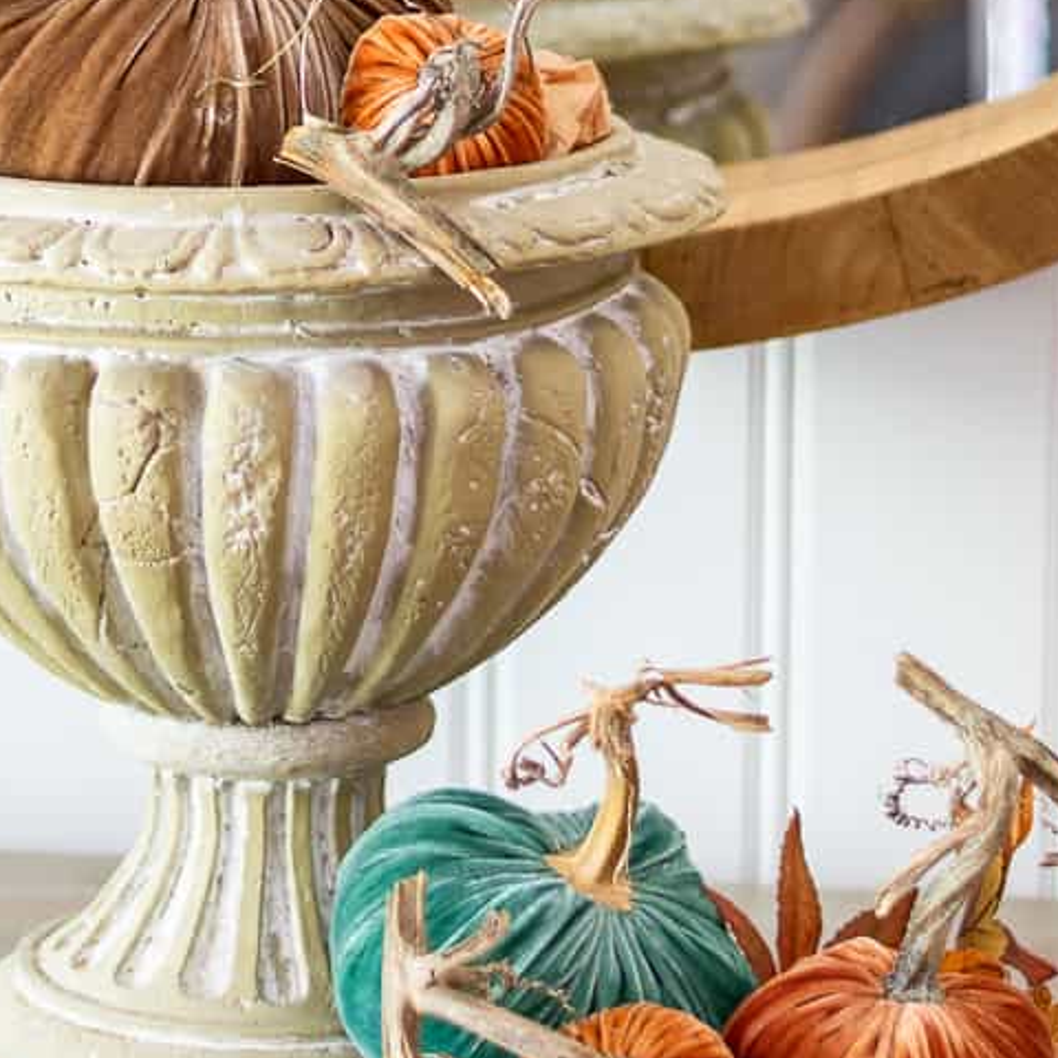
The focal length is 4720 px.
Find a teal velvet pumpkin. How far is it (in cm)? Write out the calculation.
Position in the image: (538, 935)
Edge pixels: (336, 926), (732, 940)
Size in the image = √((732 - 336)² + (940 - 926)²) = 396 px
Actual size ≈ 11.2 cm
Depth = focal length × actual size / size in the image = 4720 × 11.2 / 396 = 133.5 cm
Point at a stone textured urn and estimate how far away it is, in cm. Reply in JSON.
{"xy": [250, 536], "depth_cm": 130.0}
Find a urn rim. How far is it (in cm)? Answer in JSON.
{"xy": [256, 221], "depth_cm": 128.2}
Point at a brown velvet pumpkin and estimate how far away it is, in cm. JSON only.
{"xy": [115, 9], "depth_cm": 129.3}
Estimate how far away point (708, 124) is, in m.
1.73
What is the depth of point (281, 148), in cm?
129.3
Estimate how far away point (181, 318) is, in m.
1.29
